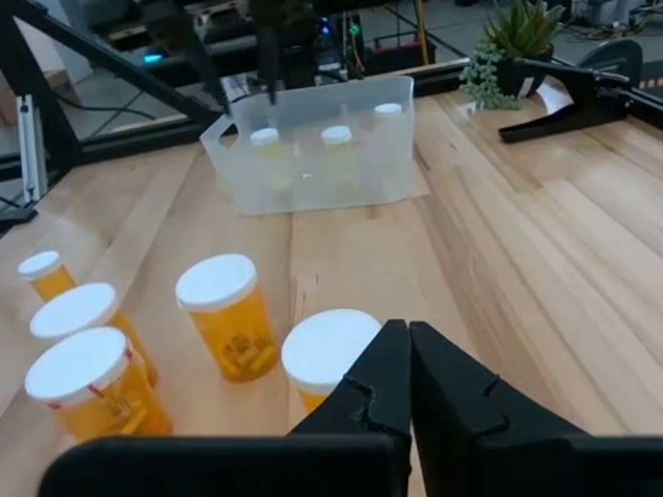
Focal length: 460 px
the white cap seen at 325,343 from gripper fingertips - 3.8 inches.
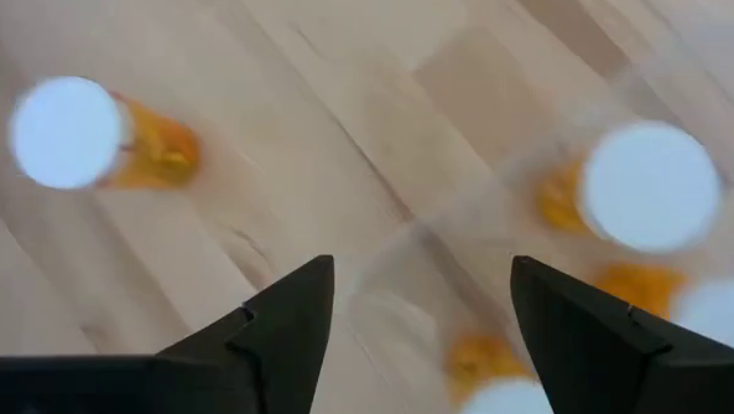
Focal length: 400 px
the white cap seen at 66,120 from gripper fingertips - 6.1 inches.
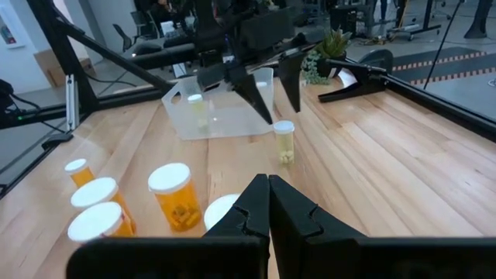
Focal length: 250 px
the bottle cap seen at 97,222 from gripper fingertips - 7.5 inches.
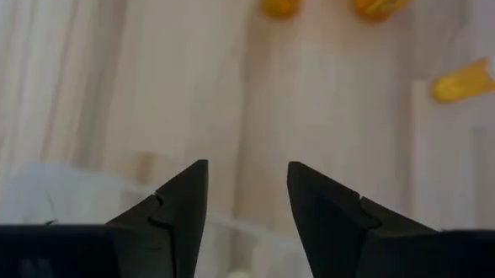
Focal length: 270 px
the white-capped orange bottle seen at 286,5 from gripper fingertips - 6.8 inches.
